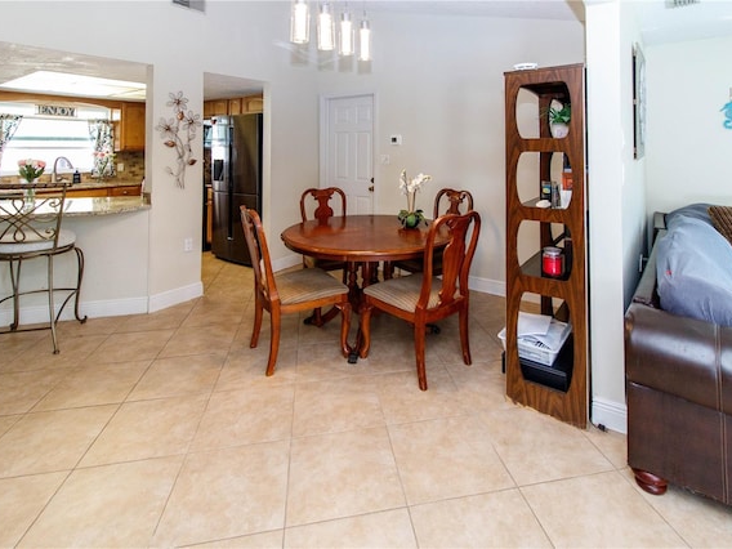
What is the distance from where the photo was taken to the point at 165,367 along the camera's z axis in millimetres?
2646

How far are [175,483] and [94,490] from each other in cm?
29

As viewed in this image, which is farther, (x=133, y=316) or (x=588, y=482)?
(x=133, y=316)

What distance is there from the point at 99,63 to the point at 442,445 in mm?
3708

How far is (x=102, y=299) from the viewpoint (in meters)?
3.55

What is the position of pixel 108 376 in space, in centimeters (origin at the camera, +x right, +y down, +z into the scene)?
(-148, 59, 253)

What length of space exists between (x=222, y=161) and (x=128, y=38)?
2.09 metres

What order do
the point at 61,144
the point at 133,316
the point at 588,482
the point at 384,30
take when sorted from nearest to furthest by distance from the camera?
the point at 588,482
the point at 133,316
the point at 384,30
the point at 61,144

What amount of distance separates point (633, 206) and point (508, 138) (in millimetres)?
1006

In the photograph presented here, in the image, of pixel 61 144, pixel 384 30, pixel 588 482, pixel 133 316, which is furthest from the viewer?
pixel 61 144

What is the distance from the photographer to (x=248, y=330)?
3.26 m

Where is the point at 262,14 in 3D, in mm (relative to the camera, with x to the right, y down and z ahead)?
(-1036, -2600, 4347)

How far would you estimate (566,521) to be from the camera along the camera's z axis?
57.1 inches

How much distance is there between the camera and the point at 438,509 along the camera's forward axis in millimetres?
1514

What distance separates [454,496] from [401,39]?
432cm

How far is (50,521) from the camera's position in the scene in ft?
4.89

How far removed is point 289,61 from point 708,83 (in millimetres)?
3853

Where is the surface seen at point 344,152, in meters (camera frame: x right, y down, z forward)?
(-0.25, -1.45, 5.13)

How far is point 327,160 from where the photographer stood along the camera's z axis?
17.3 ft

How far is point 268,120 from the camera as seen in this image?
469 centimetres

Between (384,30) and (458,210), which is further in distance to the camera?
(384,30)

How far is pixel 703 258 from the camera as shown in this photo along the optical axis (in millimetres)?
1607

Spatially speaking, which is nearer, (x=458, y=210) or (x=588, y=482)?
(x=588, y=482)
